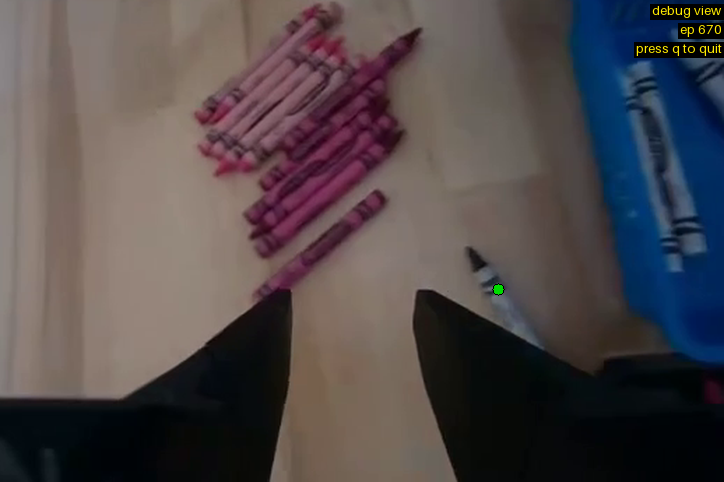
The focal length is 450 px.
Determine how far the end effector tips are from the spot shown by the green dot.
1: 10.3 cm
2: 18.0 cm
1
